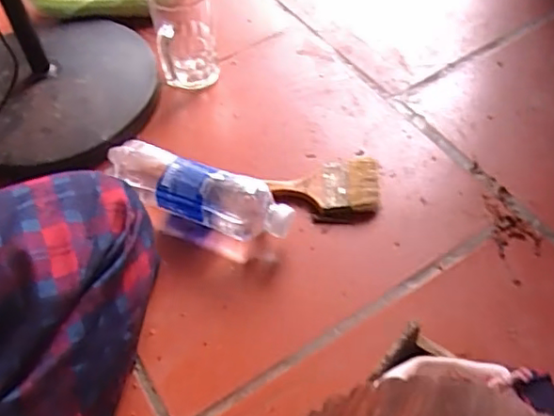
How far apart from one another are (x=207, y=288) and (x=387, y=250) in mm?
185

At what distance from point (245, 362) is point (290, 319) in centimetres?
5.9

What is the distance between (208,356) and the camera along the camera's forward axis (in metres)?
0.573

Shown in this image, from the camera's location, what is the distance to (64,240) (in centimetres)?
49.4

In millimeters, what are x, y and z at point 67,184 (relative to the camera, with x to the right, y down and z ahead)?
(-184, -20, 533)

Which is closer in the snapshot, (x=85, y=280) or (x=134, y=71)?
(x=85, y=280)

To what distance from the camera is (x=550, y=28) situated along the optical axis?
0.817m

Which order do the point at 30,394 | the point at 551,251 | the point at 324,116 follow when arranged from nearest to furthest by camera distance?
1. the point at 30,394
2. the point at 551,251
3. the point at 324,116

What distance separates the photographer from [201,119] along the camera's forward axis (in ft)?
2.557

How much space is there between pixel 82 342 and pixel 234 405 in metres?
0.146

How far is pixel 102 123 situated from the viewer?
70.8 centimetres

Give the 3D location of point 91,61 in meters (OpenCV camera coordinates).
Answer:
(-0.251, -0.198, 0.814)

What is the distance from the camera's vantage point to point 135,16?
844mm

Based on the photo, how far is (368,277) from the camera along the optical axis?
0.609 metres

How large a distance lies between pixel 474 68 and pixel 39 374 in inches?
24.57

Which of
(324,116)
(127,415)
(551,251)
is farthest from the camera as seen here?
(324,116)

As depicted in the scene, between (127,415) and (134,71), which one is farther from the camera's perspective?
(134,71)

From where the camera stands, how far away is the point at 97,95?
72.8cm

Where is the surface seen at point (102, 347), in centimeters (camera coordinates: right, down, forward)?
(-13.9, 11.1, 49.5)

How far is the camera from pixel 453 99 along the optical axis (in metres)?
0.758

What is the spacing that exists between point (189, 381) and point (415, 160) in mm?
344

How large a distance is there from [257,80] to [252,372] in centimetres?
40.8

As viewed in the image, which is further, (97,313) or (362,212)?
(362,212)
